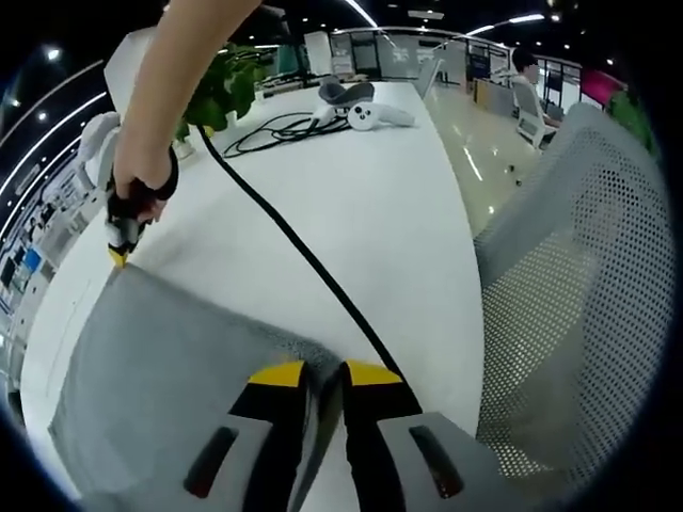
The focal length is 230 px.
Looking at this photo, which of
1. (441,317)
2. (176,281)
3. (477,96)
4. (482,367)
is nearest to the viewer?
(482,367)

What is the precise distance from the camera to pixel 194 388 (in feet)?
0.392

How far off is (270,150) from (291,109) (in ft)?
1.484

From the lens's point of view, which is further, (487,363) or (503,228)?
(503,228)

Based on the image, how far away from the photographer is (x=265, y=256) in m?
0.206

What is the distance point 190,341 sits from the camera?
145 millimetres

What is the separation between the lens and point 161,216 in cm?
31.7

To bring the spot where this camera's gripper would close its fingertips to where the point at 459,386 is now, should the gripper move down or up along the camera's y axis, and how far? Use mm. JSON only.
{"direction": "down", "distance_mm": 29}

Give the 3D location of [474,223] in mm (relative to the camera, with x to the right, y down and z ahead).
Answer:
(969, -253, 1333)

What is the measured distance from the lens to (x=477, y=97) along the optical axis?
3179mm

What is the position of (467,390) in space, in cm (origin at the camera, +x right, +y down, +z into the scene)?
(8.4, 8.2, 10.6)

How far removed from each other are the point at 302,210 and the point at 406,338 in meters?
0.172

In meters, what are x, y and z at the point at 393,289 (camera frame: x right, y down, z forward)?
(0.044, 0.022, 0.165)

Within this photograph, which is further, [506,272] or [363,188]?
[363,188]

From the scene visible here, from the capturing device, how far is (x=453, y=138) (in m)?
2.241

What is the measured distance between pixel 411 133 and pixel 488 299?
0.352 m

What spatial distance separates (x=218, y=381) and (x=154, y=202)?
213 millimetres

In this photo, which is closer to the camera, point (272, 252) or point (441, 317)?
point (441, 317)

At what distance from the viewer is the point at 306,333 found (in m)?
0.151

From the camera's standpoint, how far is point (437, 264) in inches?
6.83

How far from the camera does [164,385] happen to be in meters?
0.120

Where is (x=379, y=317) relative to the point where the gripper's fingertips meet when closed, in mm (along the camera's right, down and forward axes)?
(34, -11, 28)

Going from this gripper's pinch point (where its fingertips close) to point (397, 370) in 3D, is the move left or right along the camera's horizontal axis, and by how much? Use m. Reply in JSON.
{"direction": "right", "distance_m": 0.042}

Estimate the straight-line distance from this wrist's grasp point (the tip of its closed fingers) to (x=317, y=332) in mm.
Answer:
28

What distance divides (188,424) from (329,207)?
9.53 inches

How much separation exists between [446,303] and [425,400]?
7.2 centimetres

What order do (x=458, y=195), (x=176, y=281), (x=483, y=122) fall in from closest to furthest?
(x=176, y=281) < (x=458, y=195) < (x=483, y=122)
